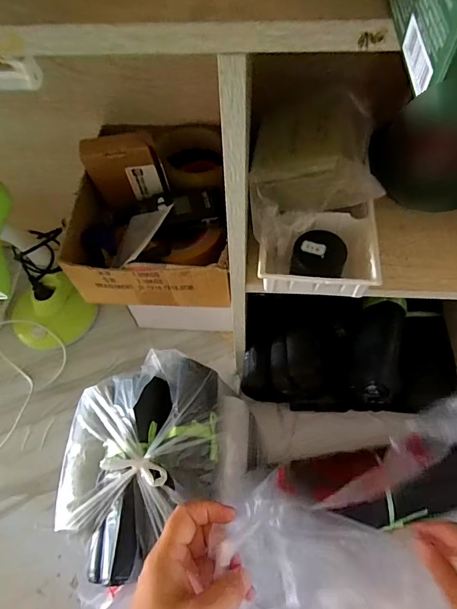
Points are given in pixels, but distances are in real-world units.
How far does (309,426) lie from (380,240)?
0.949 ft

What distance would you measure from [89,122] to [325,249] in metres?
0.369

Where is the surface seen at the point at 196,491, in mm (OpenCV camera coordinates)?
(-33, 190, 399)

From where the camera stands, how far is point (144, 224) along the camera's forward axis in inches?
17.09

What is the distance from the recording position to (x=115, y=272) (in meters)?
0.415

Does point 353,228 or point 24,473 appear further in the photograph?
point 24,473

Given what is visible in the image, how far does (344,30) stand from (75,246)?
0.342 m

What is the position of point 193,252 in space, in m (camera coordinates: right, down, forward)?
(-0.041, -0.061, 0.455)

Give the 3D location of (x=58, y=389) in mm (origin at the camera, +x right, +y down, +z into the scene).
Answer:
(-267, 133, 615)

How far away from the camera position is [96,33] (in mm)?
207

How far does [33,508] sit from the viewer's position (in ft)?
1.728

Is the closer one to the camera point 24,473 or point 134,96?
point 134,96

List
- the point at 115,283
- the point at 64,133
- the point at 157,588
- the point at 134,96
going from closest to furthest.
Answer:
1. the point at 157,588
2. the point at 115,283
3. the point at 134,96
4. the point at 64,133

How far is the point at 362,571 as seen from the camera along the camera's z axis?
0.460m

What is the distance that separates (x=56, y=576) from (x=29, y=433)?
189 millimetres

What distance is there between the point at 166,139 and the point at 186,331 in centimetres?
30.2

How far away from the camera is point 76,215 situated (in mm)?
449

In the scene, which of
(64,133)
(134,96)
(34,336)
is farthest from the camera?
(34,336)

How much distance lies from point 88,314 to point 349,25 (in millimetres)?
567

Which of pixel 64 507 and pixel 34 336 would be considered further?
pixel 34 336

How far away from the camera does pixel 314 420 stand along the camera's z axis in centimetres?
57.7

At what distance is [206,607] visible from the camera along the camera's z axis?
256 millimetres

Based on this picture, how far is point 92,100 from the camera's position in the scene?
50.2 cm
